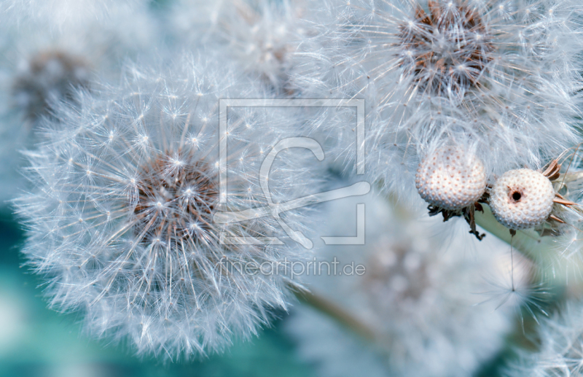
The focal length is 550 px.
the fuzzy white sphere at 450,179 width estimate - 1.0 centimetres.
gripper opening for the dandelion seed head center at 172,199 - 1.4 centimetres.
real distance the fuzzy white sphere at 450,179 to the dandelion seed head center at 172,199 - 4.4 centimetres.
